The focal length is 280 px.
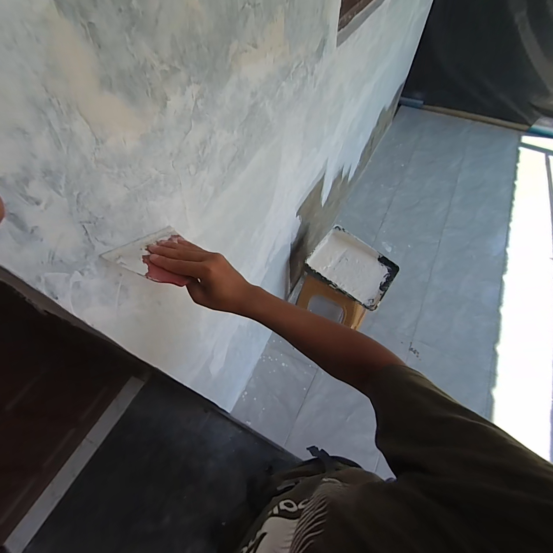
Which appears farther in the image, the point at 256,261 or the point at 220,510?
the point at 220,510

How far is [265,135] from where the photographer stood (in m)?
0.617

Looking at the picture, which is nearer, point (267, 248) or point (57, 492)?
point (267, 248)

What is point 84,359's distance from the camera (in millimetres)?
1225

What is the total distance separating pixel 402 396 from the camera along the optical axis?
0.323 metres

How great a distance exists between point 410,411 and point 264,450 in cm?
117.0

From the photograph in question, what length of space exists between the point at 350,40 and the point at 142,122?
78.2cm

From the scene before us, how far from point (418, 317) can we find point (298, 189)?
1.045 m

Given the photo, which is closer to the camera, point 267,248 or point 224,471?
point 267,248

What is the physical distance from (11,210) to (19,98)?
97 mm

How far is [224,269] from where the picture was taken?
0.384m

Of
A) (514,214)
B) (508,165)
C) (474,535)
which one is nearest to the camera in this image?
(474,535)

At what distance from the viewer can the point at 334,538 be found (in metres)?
0.221

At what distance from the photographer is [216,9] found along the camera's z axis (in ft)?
1.206

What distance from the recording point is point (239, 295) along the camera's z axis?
39.3 cm

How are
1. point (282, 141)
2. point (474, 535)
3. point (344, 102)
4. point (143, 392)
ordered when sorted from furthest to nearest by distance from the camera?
point (143, 392), point (344, 102), point (282, 141), point (474, 535)

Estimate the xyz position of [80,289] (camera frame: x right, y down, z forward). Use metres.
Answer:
(-0.254, 0.017, 0.358)

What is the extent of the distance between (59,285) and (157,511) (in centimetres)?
131.9

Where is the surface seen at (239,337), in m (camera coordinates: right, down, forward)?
(-0.142, 0.234, 1.056)

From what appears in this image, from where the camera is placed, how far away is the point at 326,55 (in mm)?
716

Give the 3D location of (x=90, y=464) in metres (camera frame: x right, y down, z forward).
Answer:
(-0.859, 0.867, 1.274)

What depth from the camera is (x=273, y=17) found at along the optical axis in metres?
0.475

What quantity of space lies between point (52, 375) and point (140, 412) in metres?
0.435
